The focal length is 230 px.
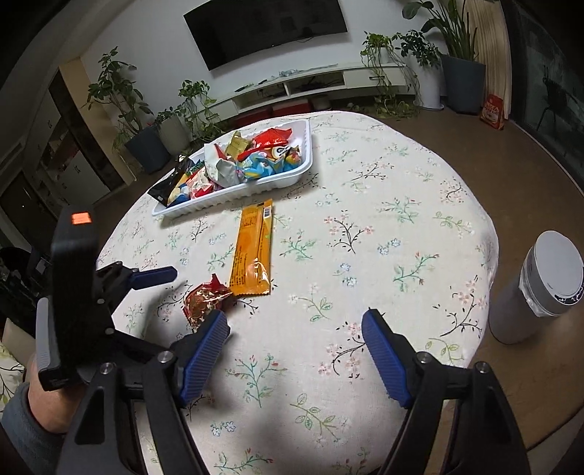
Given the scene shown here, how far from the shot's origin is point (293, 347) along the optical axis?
0.162 metres

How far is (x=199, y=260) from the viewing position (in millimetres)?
252

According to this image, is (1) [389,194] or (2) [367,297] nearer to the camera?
(2) [367,297]

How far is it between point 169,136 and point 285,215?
89.45 inches

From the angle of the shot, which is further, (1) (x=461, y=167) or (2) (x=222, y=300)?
(1) (x=461, y=167)

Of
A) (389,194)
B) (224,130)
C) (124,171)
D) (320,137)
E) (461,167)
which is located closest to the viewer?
(389,194)

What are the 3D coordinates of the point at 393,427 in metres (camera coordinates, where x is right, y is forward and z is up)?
(0.066, 0.103, -0.114)

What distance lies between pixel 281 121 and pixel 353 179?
302mm

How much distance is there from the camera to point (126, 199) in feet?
6.645

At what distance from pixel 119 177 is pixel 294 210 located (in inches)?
129.25

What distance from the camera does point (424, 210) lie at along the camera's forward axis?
201mm

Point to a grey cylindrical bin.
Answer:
(537, 291)

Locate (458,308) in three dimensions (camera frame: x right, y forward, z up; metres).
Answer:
(0.130, 0.136, -0.043)

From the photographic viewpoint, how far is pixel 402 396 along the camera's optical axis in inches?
2.42

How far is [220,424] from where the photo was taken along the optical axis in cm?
13.3

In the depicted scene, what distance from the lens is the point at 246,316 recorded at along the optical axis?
19.0cm

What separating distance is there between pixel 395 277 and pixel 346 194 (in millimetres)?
119

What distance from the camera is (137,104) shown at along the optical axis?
1585 mm
